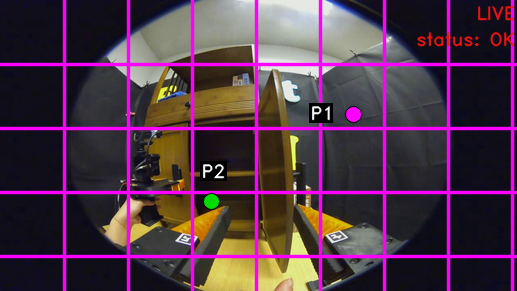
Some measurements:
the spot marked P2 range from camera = 30.7 in
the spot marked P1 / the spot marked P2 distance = 50.4 in
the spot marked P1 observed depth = 30.7 in
